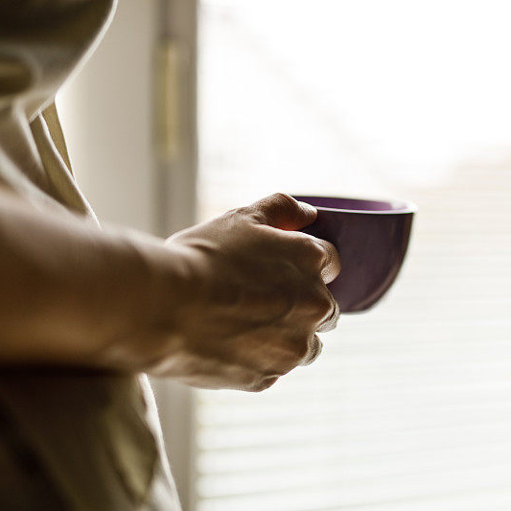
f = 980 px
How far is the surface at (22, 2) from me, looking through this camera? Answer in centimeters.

51.4 centimeters

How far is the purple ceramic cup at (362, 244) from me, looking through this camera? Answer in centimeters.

66.0 centimeters

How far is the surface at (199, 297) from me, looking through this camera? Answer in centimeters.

54.1 centimeters

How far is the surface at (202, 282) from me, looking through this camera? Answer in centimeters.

54.3 centimeters

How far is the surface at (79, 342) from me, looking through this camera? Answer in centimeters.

50.5 centimeters

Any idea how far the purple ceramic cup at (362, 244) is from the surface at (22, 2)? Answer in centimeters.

26.4 centimeters

